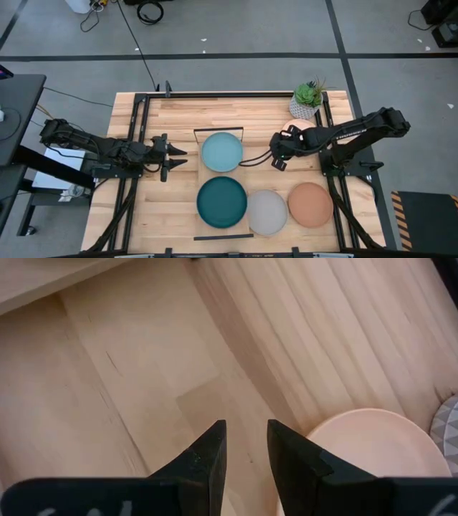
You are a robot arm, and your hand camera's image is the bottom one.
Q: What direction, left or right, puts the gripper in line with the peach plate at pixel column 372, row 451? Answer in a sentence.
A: The side of the gripper that the peach plate at pixel column 372, row 451 is on is the right.
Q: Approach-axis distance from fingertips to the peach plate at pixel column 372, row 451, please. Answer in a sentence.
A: The remaining forward travel before the fingers are even with the peach plate at pixel column 372, row 451 is 9.0 centimetres.
